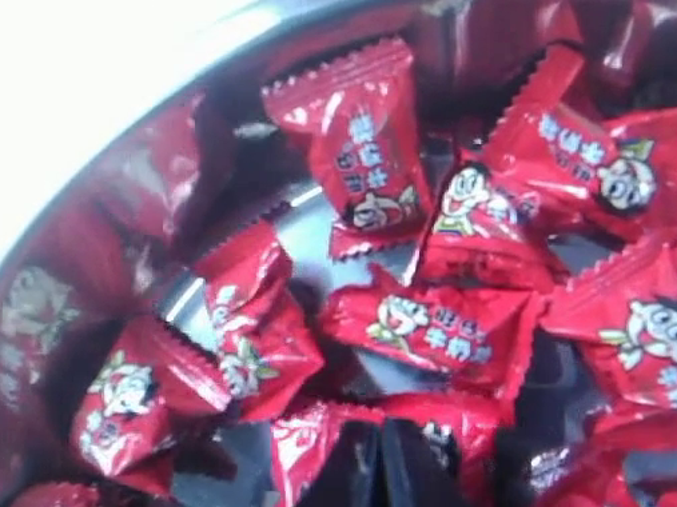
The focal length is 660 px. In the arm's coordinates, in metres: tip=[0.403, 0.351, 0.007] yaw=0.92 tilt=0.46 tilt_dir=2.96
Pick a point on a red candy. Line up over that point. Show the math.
Red candy: pixel (446, 423)
Spot straight below the gripper: (390, 459)
Offset right in the image ≈ 0.010 m
Offset up in the image ≈ 0.008 m
Image right, in the arm's axes = (cos(yaw), sin(yaw)) = (cos(0.92), sin(0.92)) = (0.606, 0.796)
Image up, in the arm's axes = (-sin(yaw), cos(yaw)) = (-0.796, 0.606)
Move = offset right × image right + offset up × image up = 0.010 × (0.606, 0.796) + 0.008 × (-0.796, 0.606) = (0.000, 0.013) m
New position = tip + move = (0.403, 0.351) + (0.000, 0.013) = (0.403, 0.364) m
Distance to move = √(0.000² + 0.013²) = 0.013 m
Lined up to begin with (within 0.02 m)? 0.013 < 0.02, so yes
